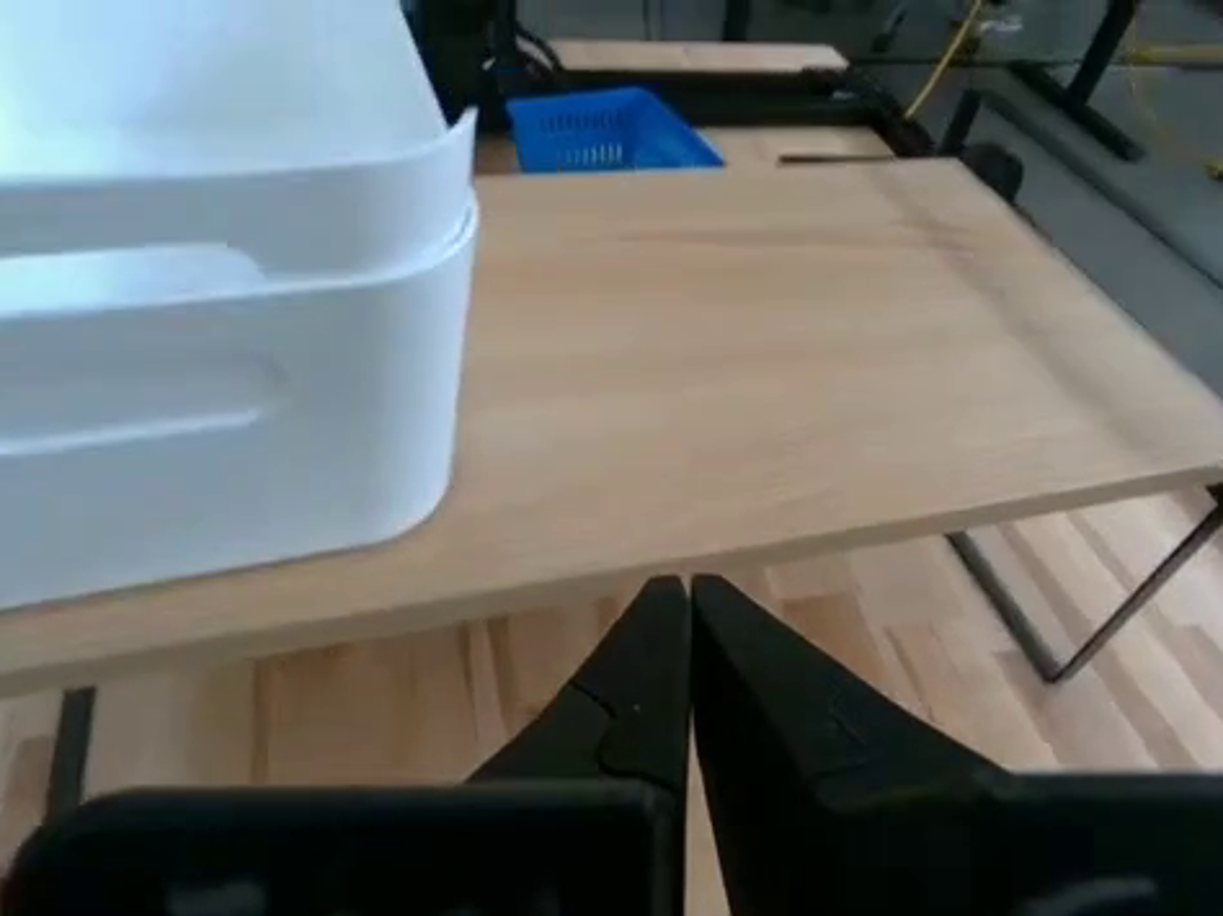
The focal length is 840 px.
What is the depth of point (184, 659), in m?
0.191
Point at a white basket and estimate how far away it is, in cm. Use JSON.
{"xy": [119, 321], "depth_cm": 14.8}
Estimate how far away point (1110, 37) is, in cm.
332.1
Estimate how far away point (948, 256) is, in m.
0.342
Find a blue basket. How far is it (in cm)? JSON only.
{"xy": [607, 130], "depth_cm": 64.5}
